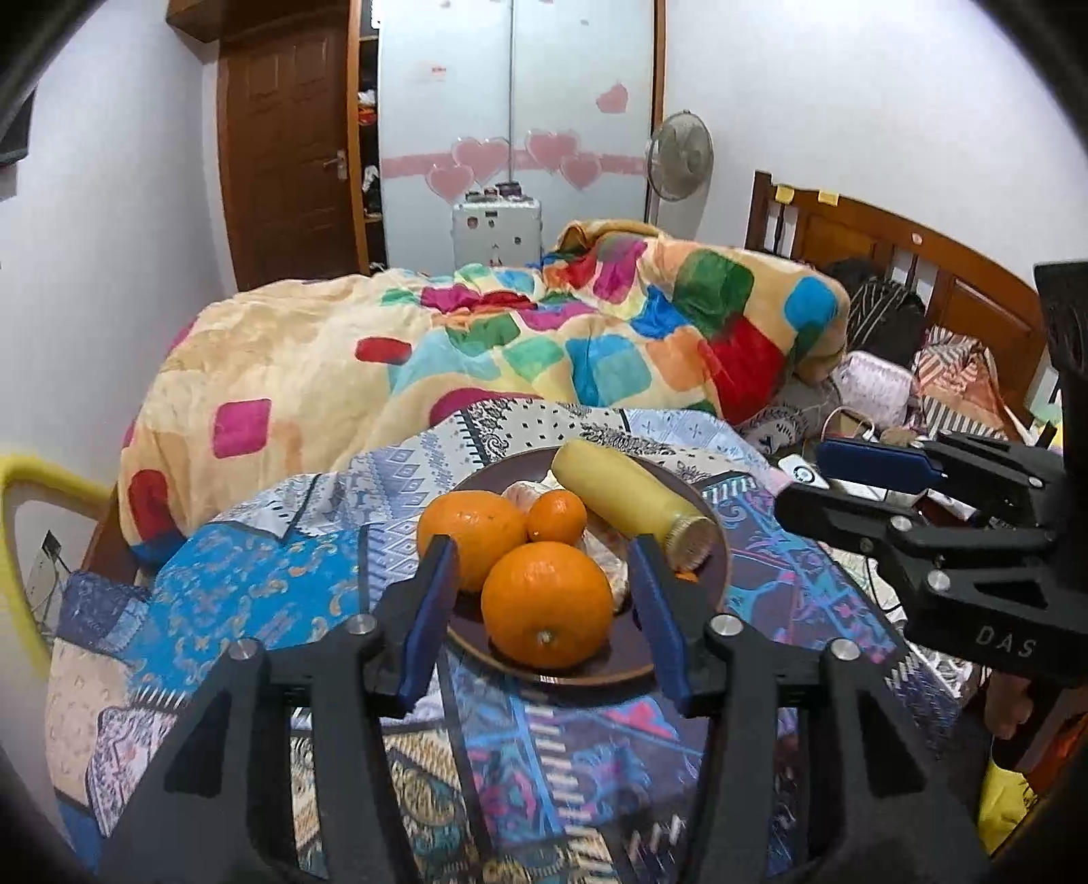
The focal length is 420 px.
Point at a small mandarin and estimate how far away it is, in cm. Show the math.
Location: (558, 516)
Edge pixels: (526, 513), (587, 519)
Apparent size = √((587 − 526)² + (519 − 513)²) = 61 px
Actual size ≈ 3.2 cm
Depth = focal length × actual size / apparent size = 420 × 3.2 / 61 = 22.0 cm
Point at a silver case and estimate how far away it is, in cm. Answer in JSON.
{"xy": [496, 230], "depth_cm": 152.6}
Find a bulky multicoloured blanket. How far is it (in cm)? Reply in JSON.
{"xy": [544, 339], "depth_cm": 60.4}
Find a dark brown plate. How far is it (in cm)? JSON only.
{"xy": [599, 664], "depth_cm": 19.3}
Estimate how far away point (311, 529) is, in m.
0.383
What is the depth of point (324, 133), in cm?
166.9
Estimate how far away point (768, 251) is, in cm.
138.7
